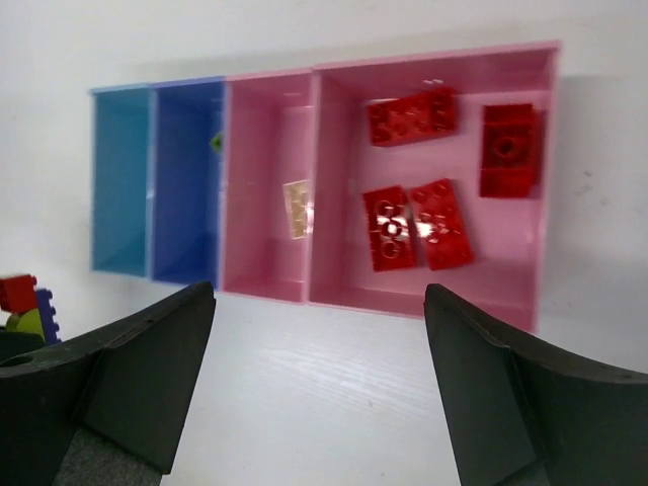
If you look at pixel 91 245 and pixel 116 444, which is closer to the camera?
pixel 116 444

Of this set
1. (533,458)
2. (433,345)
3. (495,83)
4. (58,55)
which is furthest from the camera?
(58,55)

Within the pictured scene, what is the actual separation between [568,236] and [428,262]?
3.91 inches

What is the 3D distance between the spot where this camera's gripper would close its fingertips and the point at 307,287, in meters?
0.132

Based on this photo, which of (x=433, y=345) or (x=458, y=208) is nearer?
(x=433, y=345)

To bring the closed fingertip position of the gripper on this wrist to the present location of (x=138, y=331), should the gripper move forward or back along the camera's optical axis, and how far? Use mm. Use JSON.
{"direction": "back", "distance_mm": 54}

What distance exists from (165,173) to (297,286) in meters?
0.150

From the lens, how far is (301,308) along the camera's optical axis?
14.37 inches

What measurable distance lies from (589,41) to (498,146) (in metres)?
0.102

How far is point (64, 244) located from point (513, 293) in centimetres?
50.5

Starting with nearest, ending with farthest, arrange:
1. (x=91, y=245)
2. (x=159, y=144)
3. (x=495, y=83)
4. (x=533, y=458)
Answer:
(x=533, y=458) → (x=495, y=83) → (x=159, y=144) → (x=91, y=245)

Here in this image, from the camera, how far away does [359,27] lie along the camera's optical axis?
1.080 feet

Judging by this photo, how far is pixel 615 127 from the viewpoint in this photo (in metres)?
0.266

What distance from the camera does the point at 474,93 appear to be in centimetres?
29.4

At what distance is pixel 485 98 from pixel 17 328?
43.5 cm

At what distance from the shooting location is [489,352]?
0.087 meters

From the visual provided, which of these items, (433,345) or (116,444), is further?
(433,345)

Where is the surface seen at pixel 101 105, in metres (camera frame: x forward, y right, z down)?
(0.360, -0.212, -0.123)

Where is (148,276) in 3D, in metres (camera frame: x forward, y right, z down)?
(0.337, -0.158, 0.031)

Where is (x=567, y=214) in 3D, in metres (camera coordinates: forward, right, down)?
(0.280, 0.167, -0.018)

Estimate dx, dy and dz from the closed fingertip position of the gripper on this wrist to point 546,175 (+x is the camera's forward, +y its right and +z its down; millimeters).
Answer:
(77, 128, -56)

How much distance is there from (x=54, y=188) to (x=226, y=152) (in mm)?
323

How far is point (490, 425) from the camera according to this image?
0.282ft

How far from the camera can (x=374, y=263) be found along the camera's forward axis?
1.009 ft

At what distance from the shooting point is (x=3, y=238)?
532 mm

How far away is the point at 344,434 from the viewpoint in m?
0.355

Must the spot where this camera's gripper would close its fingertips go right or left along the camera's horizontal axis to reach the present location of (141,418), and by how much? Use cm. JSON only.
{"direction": "left", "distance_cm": 4.0}
